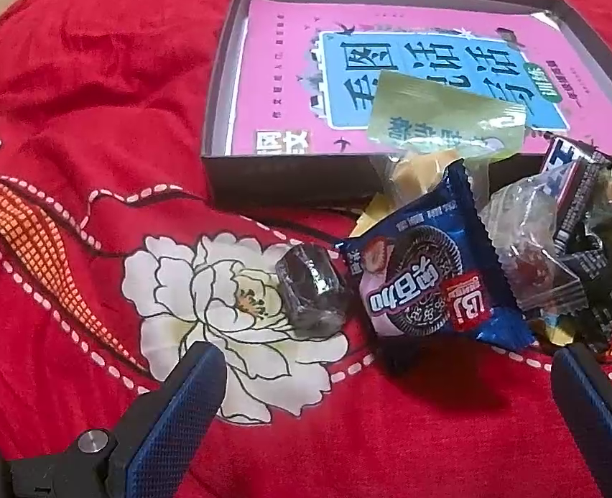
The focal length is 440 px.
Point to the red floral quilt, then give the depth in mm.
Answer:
[43,77], 286 mm

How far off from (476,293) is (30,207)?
0.230 m

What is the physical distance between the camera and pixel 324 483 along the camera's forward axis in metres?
0.155

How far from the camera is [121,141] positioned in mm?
252

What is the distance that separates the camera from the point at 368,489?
0.503 feet

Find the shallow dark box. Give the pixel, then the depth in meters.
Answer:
(230,70), 0.272 meters

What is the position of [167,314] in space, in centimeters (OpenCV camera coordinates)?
(-5.9, 2.8, 18.1)

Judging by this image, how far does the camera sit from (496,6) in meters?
0.339

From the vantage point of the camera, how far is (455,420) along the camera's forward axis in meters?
0.165

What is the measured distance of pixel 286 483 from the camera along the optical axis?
15.4cm

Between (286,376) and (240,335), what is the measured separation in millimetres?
25

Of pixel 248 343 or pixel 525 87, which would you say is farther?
pixel 525 87

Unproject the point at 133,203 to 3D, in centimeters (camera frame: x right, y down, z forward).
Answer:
(-8.8, -2.2, 21.2)

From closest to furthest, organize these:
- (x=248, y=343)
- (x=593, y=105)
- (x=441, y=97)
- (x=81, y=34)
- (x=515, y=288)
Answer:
(x=515, y=288)
(x=248, y=343)
(x=441, y=97)
(x=593, y=105)
(x=81, y=34)

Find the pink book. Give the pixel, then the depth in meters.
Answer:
(287, 56), 0.295 meters

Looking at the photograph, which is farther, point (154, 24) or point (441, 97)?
point (154, 24)

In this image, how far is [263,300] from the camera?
0.193m

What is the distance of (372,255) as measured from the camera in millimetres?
176

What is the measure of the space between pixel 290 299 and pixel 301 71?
17.4 centimetres

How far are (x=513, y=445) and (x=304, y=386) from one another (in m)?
0.089
